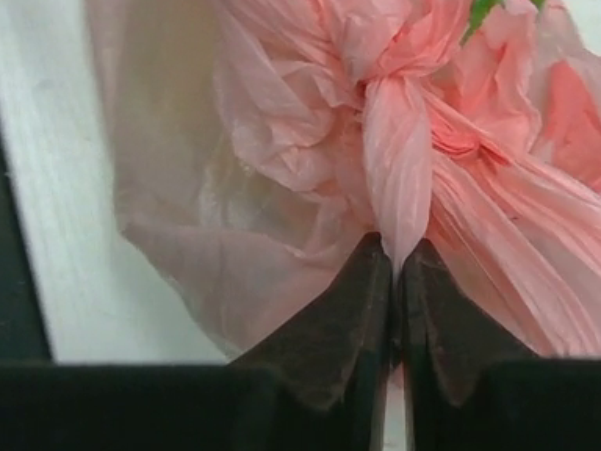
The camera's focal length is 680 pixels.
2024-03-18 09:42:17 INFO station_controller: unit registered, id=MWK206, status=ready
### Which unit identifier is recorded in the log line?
The recorded unit identifier is MWK206.

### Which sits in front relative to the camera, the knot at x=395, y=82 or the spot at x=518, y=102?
The knot at x=395, y=82

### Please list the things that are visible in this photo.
Pink plastic bag, dark gripper fingers, white surface

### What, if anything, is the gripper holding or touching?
The gripper is pinching a twisted part of a thin pink plastic bag.

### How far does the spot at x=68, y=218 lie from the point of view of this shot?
~0.275 m

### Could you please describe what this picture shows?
The picture shows a close view of a dark two-fingered gripper grasping a tied, translucent pink plastic bag over a pale surface.

